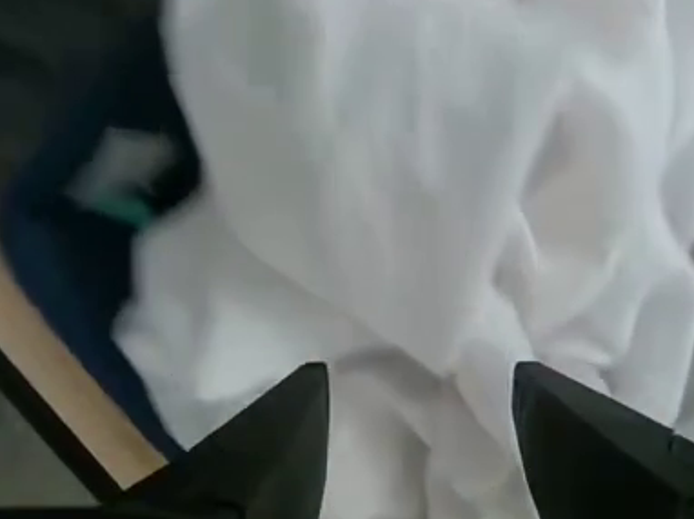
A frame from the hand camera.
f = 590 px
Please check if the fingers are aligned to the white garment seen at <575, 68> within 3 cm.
No.
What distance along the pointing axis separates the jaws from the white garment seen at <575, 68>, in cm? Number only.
7
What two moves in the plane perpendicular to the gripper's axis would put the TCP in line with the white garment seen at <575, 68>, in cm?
right: 4, then up: 6
